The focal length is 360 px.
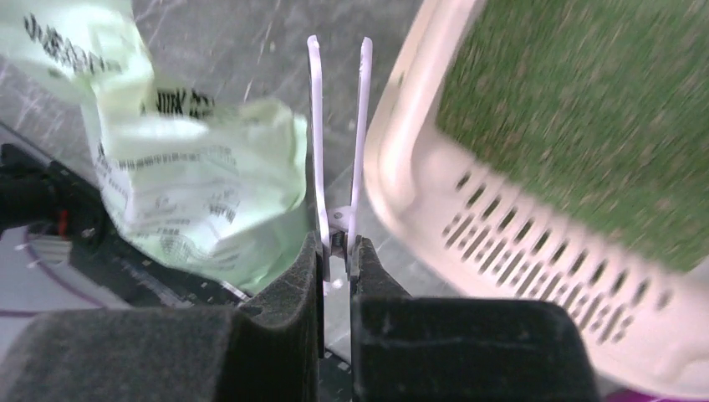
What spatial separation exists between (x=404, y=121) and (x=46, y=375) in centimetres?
20.6

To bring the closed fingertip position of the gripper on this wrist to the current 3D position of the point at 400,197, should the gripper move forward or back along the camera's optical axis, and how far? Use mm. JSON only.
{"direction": "forward", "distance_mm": 84}

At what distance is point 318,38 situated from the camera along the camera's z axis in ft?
1.100

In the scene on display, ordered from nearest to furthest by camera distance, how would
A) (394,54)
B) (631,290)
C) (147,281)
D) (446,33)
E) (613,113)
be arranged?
(446,33) < (631,290) < (613,113) < (394,54) < (147,281)

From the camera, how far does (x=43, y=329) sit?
33 mm

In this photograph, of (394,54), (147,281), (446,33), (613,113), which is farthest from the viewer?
(147,281)

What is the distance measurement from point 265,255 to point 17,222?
13.84 inches

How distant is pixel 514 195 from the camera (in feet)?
0.758

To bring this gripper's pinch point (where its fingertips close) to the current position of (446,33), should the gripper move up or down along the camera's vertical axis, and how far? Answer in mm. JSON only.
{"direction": "up", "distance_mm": 105}

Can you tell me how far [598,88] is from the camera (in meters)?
0.262

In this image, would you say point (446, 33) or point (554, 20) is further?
point (554, 20)

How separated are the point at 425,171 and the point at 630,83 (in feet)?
0.544

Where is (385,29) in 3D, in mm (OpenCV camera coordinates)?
(22, -147, 314)

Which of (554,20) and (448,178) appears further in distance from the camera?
(554,20)

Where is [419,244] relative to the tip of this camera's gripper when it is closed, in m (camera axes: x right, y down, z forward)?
(0.045, 0.012, 0.099)

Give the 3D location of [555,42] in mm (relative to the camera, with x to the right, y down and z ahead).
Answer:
(144, -116, 267)

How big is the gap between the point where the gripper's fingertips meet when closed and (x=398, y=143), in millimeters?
97

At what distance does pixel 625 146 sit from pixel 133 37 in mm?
323

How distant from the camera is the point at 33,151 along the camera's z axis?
0.494 meters

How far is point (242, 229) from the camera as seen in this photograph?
270 mm

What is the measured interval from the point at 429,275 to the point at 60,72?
1.009 ft

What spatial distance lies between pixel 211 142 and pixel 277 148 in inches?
1.76

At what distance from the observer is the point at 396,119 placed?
0.740ft

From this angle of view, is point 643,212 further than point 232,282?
No

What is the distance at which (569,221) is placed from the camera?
22.7 cm

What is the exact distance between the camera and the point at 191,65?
0.385 m

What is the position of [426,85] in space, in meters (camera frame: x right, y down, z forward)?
(0.037, -0.065, 0.206)
